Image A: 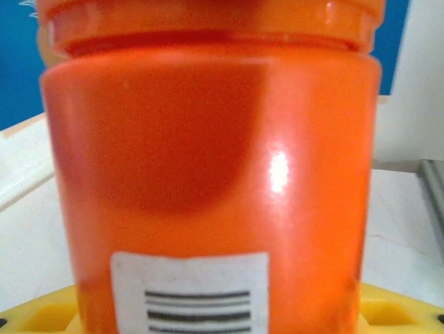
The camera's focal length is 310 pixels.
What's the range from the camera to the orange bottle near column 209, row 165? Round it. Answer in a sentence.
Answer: The orange bottle near column 209, row 165 is at a depth of 4 centimetres.
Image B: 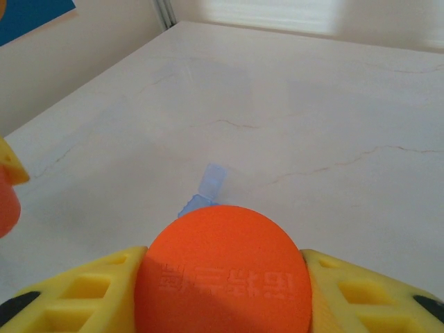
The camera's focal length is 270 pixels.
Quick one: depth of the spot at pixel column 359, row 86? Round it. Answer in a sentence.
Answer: By my estimate, the spot at pixel column 359, row 86 is 43 centimetres from the camera.
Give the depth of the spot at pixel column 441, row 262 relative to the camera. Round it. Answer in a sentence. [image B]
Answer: In camera coordinates, the spot at pixel column 441, row 262 has a depth of 25 centimetres.
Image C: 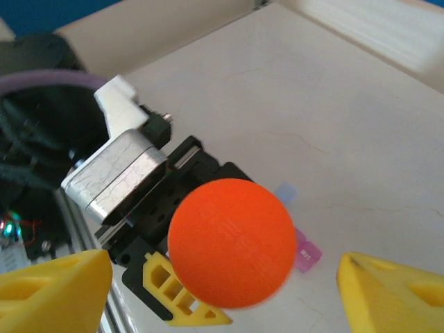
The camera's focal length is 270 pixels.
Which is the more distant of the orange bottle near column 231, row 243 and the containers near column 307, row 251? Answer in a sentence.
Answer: When the orange bottle near column 231, row 243 and the containers near column 307, row 251 are compared by camera distance, the farther is the containers.
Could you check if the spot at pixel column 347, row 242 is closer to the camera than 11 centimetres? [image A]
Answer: yes
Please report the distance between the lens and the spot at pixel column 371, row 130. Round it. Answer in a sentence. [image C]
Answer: Measured from the camera, the spot at pixel column 371, row 130 is 51 centimetres away.
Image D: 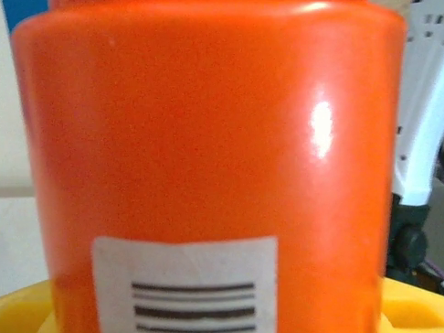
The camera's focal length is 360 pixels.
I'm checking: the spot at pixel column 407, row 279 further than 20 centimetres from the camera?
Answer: yes
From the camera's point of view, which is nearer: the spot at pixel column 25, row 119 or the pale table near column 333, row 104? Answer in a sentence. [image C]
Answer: Depth-wise, of the spot at pixel column 25, row 119 and the pale table near column 333, row 104, the nearer is the spot at pixel column 25, row 119.
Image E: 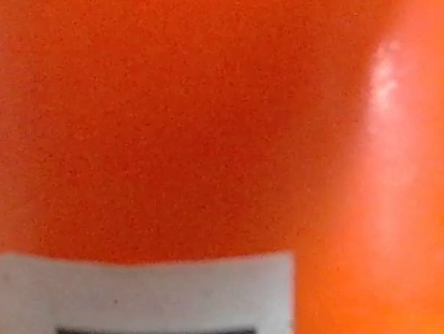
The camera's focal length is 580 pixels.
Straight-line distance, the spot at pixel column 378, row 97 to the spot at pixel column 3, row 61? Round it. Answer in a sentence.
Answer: distance from the spot at pixel column 378, row 97 to the spot at pixel column 3, row 61 is roughly 3 centimetres
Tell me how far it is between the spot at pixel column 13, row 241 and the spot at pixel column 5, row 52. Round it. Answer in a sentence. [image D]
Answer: distance from the spot at pixel column 13, row 241 to the spot at pixel column 5, row 52 is roughly 33 centimetres
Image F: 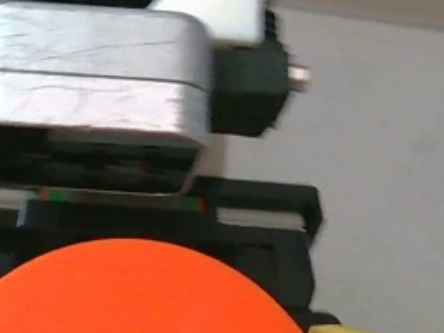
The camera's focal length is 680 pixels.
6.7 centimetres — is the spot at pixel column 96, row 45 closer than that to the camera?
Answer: no
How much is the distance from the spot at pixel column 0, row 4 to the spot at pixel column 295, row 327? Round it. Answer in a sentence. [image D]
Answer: The real-world distance between the spot at pixel column 0, row 4 and the spot at pixel column 295, row 327 is approximately 72 centimetres.
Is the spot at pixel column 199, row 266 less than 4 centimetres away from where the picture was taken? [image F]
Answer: no
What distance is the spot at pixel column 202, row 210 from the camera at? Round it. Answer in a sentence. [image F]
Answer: The camera sees the spot at pixel column 202, row 210 at a depth of 17 centimetres.
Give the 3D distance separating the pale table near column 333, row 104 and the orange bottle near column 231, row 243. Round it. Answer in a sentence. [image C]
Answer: The Euclidean distance from the pale table near column 333, row 104 to the orange bottle near column 231, row 243 measures 54 centimetres.
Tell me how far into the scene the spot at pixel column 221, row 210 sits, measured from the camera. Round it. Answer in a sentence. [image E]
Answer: The photo places the spot at pixel column 221, row 210 at a depth of 5 centimetres.
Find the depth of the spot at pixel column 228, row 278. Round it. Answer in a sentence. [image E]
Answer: Seen from the camera, the spot at pixel column 228, row 278 lies at a depth of 5 centimetres.
